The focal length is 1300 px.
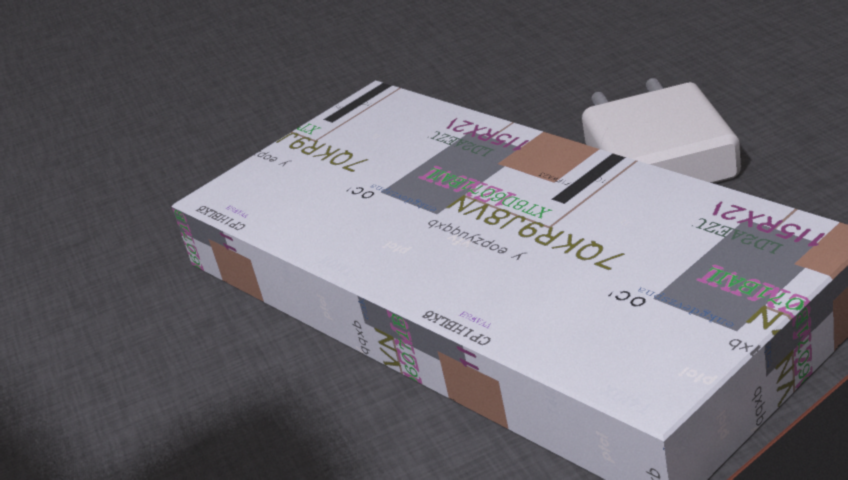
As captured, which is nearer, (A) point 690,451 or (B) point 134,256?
(A) point 690,451

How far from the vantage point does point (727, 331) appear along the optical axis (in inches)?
11.91

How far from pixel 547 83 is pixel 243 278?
145 mm

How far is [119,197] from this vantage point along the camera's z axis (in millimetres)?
462

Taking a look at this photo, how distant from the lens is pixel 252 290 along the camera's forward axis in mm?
391

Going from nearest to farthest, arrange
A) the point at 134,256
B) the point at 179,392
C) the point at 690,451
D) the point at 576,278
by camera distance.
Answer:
1. the point at 690,451
2. the point at 576,278
3. the point at 179,392
4. the point at 134,256

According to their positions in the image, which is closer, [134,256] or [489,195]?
[489,195]

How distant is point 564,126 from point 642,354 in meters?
0.157

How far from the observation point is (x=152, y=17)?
1.965 feet

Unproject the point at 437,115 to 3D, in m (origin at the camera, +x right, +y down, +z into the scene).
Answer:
(0.004, -0.040, 0.417)

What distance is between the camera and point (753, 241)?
0.329 metres

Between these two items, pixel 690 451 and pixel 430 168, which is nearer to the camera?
pixel 690 451

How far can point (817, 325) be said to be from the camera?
1.029 feet

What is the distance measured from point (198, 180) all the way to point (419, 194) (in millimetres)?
114

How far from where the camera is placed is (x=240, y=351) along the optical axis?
0.373m

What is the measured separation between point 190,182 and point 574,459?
20.7 cm

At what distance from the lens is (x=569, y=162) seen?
0.378 m

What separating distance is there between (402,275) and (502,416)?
49 mm

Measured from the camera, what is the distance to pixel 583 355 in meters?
0.305

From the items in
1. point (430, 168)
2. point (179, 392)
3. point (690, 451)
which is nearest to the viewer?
point (690, 451)

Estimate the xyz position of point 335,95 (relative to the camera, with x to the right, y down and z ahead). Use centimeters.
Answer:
(-3.4, -5.5, 49.7)

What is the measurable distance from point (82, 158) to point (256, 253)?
14.7 cm

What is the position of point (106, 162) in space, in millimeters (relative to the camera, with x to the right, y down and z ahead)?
(-119, -29, 487)
